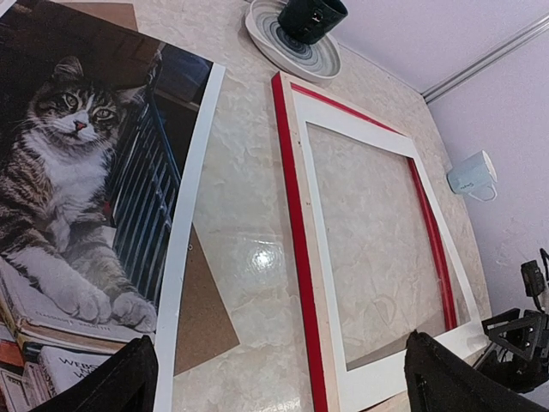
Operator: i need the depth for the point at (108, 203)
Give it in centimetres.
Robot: 21.5 centimetres
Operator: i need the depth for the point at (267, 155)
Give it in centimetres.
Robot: 33.6 centimetres
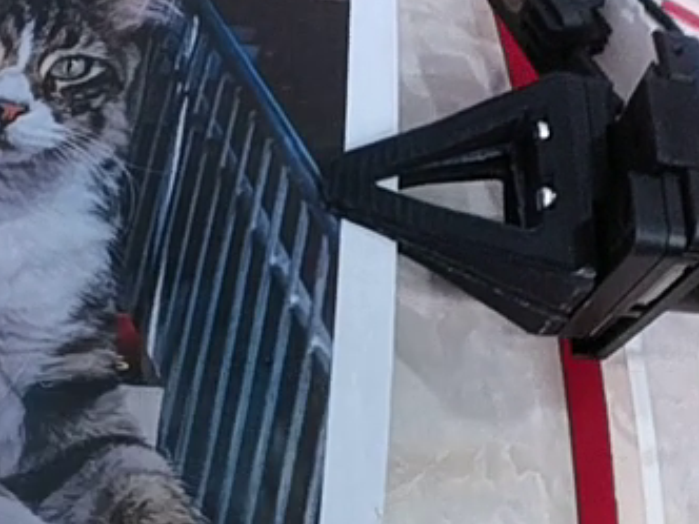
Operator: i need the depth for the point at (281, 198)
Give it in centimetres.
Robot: 21.6 centimetres
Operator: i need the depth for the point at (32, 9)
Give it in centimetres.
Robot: 22.3 centimetres
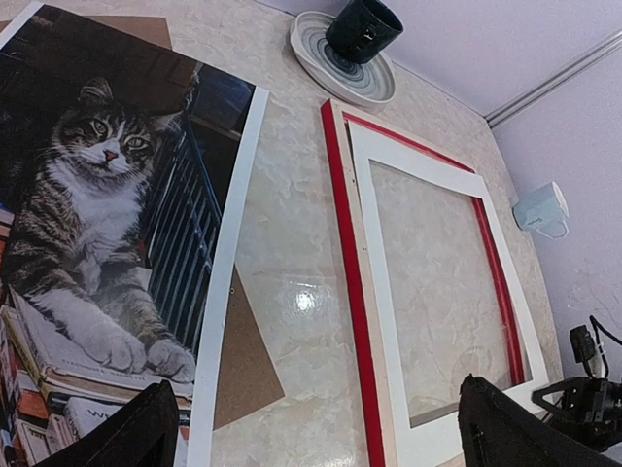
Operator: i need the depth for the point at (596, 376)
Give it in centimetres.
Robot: 34.6 centimetres
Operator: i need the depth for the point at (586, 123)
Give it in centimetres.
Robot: 62.8 centimetres
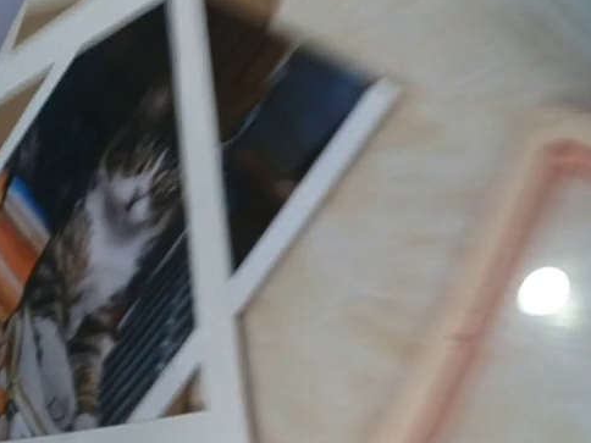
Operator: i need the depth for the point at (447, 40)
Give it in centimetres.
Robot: 32.7 centimetres
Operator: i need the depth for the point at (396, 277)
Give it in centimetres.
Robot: 30.3 centimetres
